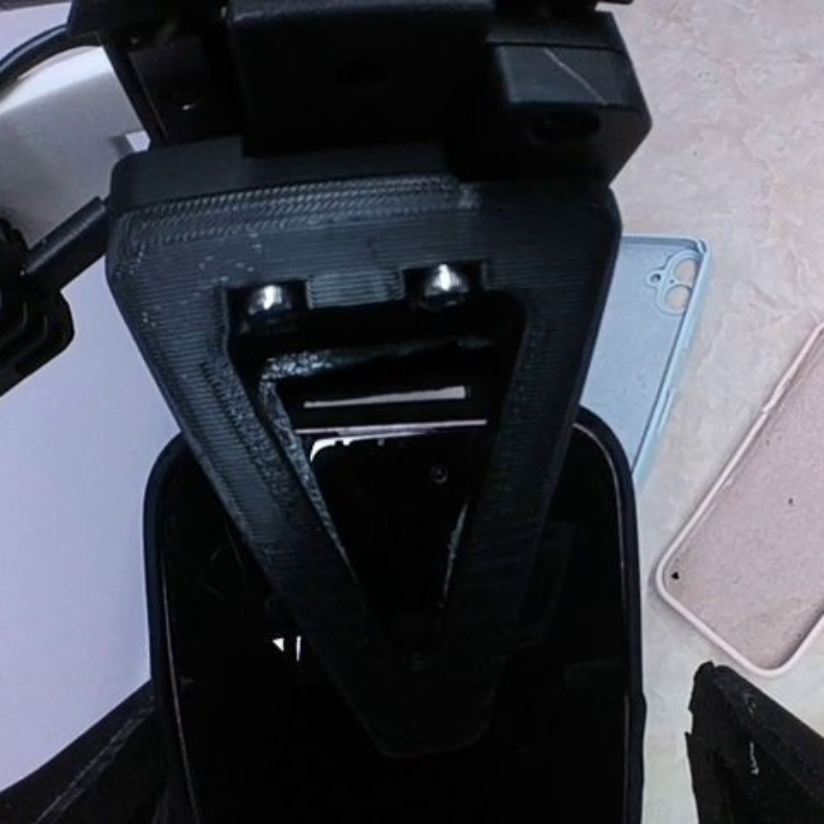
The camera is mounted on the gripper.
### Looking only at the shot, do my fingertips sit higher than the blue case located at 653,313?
No.

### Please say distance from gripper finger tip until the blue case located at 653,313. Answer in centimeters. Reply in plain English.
The blue case located at 653,313 sits 25.9 cm from the gripper's fingertips.

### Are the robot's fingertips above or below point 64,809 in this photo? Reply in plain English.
The robot's fingertips appear above point 64,809 in the photo.

